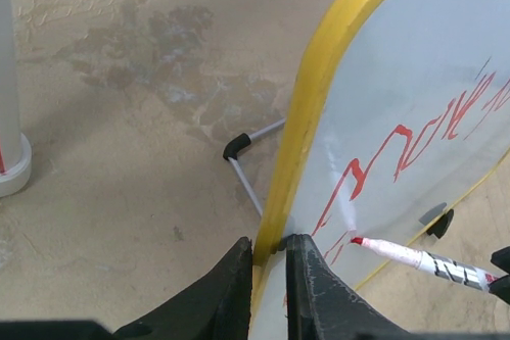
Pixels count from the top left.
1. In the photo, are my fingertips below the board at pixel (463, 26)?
Yes.
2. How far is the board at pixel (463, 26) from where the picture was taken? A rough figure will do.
Looks like 0.13 metres.
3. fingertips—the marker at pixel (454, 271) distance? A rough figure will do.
Roughly 0.10 metres.
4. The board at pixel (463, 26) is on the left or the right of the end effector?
I'd say right.
